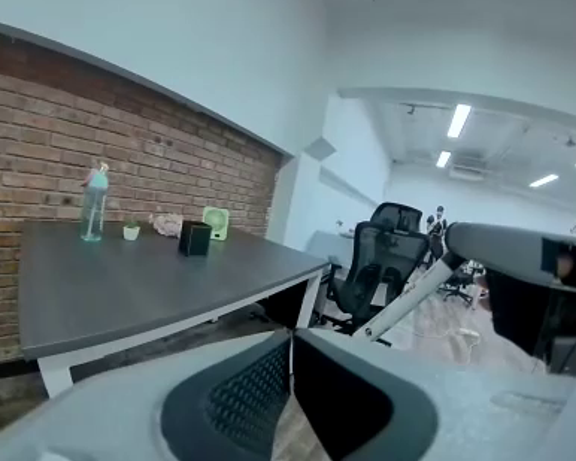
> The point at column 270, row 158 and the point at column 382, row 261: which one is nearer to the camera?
the point at column 382, row 261
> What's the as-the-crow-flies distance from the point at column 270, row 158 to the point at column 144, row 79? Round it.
4 feet
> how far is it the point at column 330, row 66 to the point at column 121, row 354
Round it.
9 feet
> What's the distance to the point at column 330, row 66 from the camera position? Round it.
6 feet
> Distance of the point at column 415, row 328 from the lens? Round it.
7 feet
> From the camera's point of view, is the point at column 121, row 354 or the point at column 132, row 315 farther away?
the point at column 121, row 354
